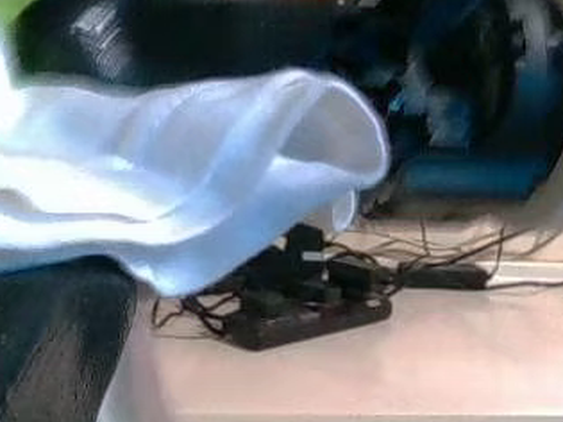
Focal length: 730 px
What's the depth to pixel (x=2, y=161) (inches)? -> 3.5in
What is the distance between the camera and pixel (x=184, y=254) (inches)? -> 3.7in
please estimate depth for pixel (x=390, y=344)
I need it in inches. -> 32.8in
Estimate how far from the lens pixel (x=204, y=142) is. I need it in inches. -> 4.0in
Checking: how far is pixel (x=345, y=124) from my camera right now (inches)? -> 4.5in
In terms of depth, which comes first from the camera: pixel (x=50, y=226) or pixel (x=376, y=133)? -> pixel (x=50, y=226)
